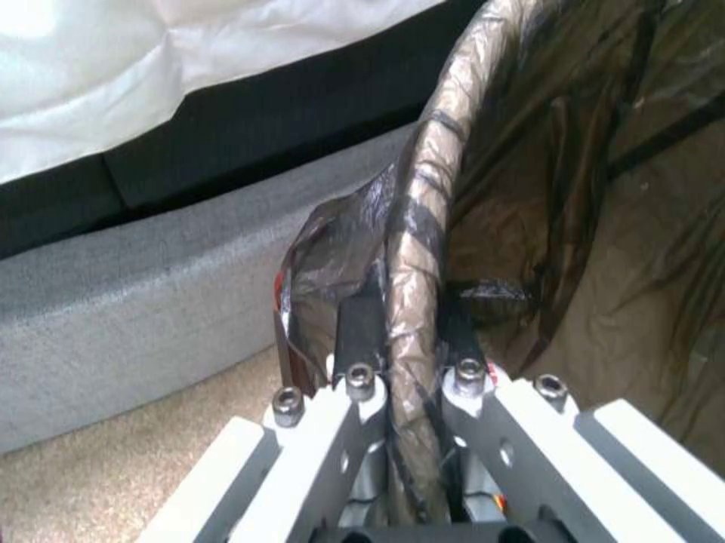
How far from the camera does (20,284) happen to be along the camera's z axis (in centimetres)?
27.4

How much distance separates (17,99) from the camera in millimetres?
162

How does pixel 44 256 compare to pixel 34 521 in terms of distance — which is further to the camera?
pixel 34 521

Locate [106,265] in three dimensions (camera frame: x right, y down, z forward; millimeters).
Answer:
(-203, -6, 294)

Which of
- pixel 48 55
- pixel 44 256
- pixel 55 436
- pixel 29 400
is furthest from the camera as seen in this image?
pixel 55 436

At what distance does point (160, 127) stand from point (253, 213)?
0.093 m

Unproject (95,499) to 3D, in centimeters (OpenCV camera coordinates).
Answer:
(-27.4, 17.4, 37.9)

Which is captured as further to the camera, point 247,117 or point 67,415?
point 67,415

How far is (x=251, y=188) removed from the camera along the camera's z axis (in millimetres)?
340

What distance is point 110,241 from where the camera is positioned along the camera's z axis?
0.298 metres

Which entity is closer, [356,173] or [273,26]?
[273,26]

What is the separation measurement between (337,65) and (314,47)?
61 mm

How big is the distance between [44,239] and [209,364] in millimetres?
188

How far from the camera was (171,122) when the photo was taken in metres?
0.265

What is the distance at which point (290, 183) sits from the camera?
35.0cm

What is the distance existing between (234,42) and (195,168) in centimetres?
11.3

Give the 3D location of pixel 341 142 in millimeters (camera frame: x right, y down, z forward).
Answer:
(-20, -96, 363)

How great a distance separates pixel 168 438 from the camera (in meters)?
0.413

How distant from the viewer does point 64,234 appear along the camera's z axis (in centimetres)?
28.3

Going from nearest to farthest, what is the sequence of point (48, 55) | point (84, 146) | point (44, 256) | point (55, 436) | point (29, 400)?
1. point (48, 55)
2. point (84, 146)
3. point (44, 256)
4. point (29, 400)
5. point (55, 436)

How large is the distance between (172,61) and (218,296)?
7.30 inches

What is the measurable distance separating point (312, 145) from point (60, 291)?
21.8cm

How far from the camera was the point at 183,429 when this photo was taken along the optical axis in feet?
1.378
